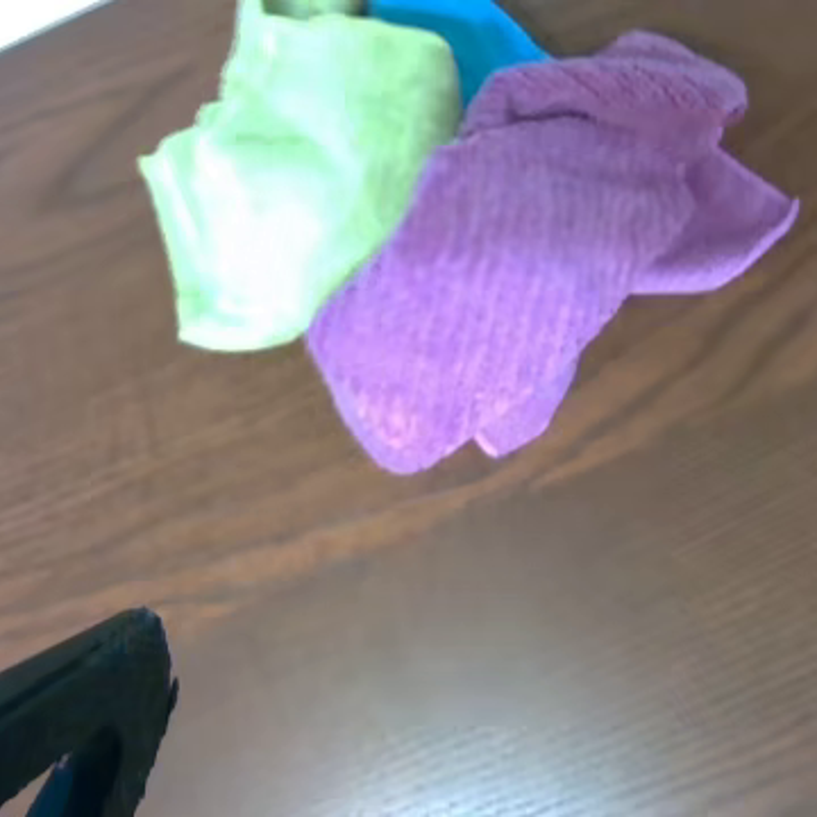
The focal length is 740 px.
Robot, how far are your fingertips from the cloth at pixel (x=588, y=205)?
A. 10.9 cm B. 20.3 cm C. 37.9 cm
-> B. 20.3 cm
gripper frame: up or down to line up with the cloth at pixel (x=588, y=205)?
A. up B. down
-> A. up
